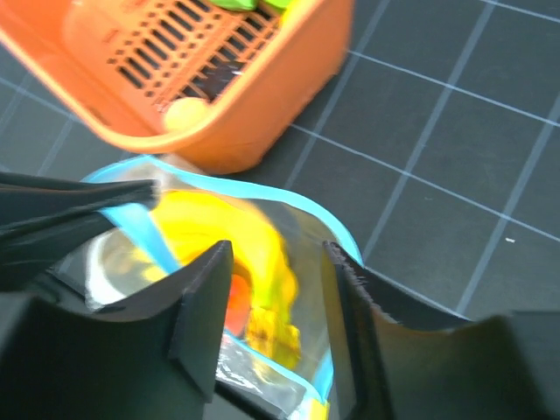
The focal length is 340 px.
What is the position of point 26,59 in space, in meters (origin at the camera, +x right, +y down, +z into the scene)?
(-0.202, -0.119, 0.269)

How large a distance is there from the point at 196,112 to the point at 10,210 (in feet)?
0.751

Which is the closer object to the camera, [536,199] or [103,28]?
[536,199]

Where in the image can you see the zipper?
(289, 197)

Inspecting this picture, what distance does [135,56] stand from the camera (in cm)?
43.1

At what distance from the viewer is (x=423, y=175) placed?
0.359 meters

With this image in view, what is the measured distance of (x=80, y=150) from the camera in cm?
44.8

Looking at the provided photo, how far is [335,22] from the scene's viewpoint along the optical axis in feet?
0.930

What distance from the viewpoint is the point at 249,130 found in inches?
11.70

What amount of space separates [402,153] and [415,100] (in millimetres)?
62

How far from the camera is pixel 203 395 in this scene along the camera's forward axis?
10.1cm

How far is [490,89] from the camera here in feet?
1.180

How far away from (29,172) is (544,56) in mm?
634

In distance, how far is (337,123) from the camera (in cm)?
38.6

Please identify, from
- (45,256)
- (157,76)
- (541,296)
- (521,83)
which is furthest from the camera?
(157,76)

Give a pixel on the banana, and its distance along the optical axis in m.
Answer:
(262,253), 0.247 m

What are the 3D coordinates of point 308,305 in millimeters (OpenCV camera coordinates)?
(28, 98, 349)

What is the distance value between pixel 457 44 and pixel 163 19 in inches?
13.94

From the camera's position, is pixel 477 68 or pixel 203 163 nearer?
pixel 203 163
